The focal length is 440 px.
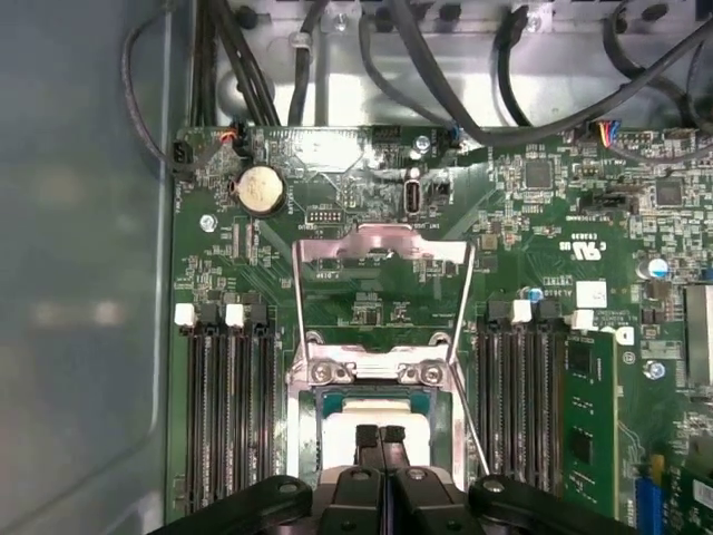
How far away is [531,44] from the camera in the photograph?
0.212 m

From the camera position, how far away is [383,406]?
0.183 metres

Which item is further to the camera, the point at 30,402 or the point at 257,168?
the point at 257,168

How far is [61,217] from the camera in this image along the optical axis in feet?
0.407

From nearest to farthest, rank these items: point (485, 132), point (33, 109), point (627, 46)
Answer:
point (33, 109), point (485, 132), point (627, 46)

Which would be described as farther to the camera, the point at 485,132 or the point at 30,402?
the point at 485,132

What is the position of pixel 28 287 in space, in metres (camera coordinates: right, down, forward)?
(-0.083, 0.004, 0.112)

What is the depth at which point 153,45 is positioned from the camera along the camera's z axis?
179mm

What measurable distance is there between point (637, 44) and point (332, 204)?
17.0 centimetres

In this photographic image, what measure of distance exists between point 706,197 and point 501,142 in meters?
0.097

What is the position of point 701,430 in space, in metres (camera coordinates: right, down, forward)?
(0.149, 0.068, 0.188)

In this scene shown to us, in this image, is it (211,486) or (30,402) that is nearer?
(30,402)

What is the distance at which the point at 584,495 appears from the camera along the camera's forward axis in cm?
16.8

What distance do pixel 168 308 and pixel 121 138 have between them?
0.239ft

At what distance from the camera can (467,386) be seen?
0.618 ft

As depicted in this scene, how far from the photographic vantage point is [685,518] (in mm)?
164

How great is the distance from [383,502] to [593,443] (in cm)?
10.1

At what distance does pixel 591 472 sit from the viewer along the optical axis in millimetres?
165

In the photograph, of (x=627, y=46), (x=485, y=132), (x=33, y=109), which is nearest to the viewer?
(x=33, y=109)

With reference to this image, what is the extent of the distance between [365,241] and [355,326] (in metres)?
0.037

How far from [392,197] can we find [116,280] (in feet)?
0.376

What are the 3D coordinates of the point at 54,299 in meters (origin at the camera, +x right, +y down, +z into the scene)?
(-0.084, 0.007, 0.122)

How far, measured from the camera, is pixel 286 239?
7.67 inches
